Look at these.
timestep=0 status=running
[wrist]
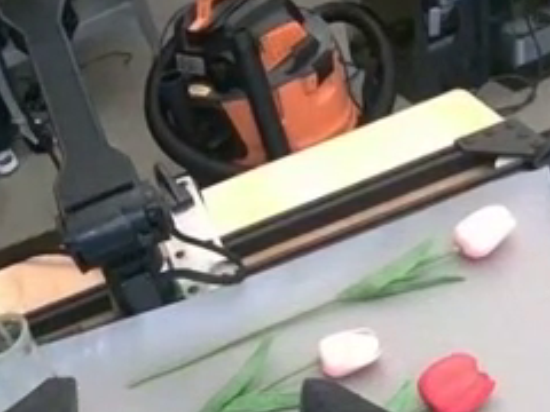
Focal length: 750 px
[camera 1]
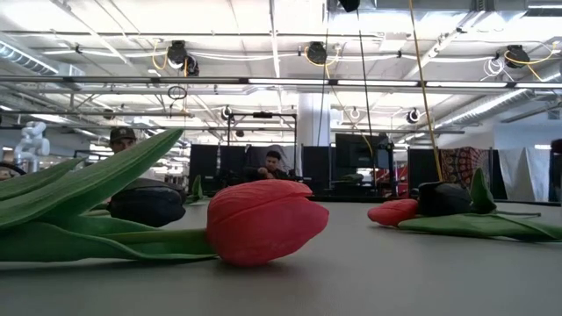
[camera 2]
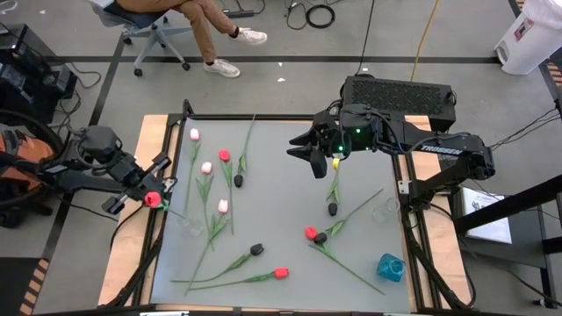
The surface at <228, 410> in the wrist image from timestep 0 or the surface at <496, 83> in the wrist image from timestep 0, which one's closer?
surface at <228, 410> in the wrist image from timestep 0
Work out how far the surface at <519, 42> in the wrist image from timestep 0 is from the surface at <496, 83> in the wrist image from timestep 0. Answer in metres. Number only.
0.13
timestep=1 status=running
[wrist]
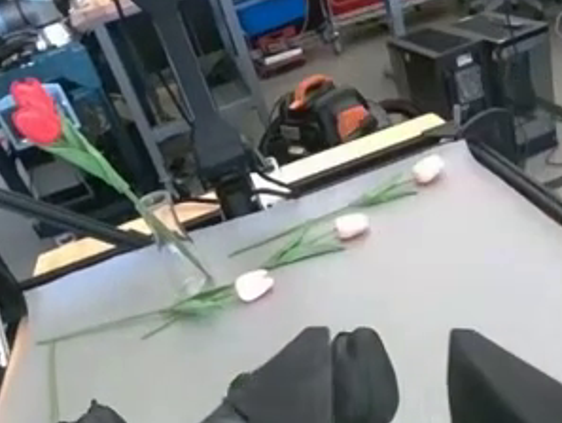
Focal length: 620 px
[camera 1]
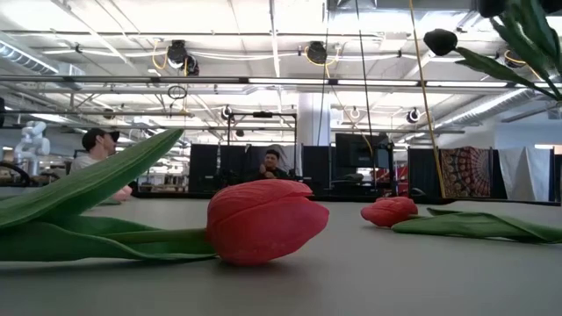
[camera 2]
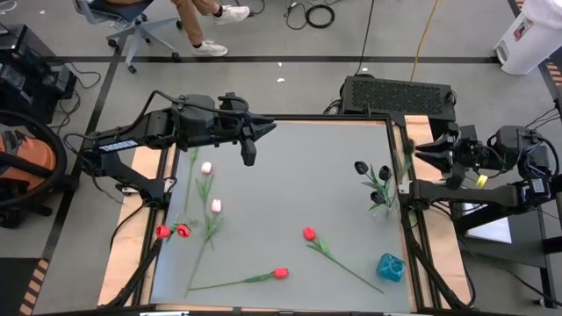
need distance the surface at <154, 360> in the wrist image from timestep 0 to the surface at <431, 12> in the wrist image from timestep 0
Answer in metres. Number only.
1.78
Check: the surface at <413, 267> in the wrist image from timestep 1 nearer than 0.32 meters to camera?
no
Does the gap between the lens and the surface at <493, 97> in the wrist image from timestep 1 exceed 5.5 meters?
no
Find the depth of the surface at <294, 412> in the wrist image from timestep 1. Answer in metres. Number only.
0.07
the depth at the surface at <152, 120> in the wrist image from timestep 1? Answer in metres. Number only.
3.08
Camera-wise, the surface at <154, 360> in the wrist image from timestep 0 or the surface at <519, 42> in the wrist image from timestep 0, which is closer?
surface at <154, 360> in the wrist image from timestep 0
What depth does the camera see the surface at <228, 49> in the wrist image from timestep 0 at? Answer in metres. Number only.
1.79
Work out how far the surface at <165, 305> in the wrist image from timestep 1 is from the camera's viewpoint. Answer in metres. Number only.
0.82
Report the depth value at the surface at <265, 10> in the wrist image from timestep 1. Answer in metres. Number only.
4.21
